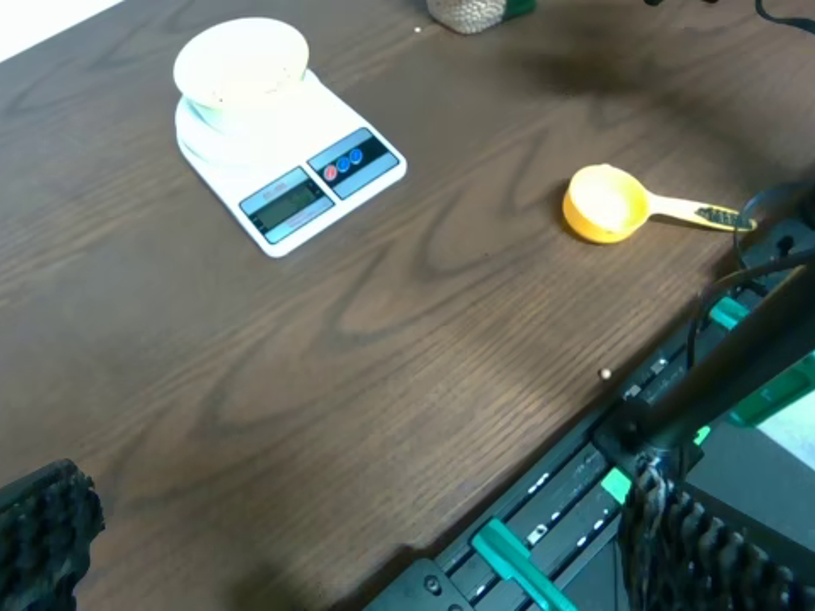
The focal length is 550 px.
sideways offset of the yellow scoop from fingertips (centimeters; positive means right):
20.1
